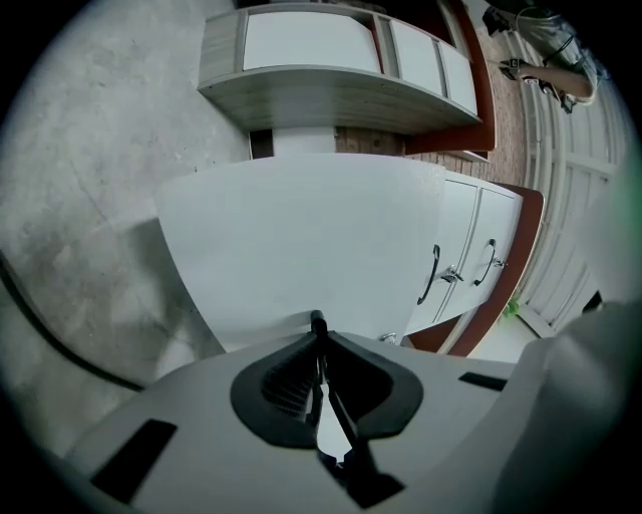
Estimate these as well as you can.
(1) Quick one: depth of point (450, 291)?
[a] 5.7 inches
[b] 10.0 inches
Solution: [b] 10.0 inches
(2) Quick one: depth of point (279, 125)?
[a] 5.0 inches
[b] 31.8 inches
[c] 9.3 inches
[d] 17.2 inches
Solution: [d] 17.2 inches
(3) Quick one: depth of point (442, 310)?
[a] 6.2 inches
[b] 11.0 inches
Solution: [b] 11.0 inches
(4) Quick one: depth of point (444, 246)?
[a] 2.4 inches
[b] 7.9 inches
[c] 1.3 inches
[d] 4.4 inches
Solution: [b] 7.9 inches
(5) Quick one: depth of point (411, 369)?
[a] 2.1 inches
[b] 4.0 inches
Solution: [a] 2.1 inches
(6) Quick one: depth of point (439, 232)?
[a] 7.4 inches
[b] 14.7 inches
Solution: [a] 7.4 inches
